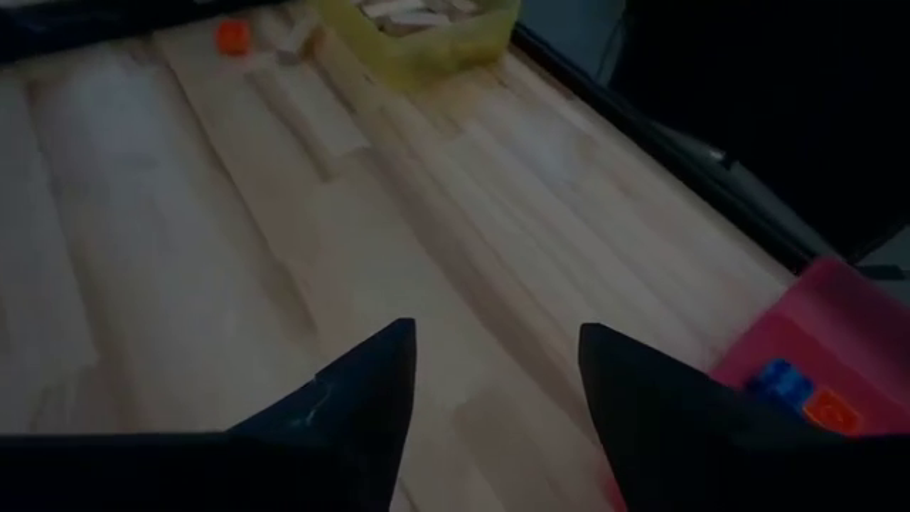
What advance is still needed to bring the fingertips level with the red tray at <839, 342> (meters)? 0.234 m.
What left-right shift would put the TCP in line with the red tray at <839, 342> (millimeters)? Right 302 mm.
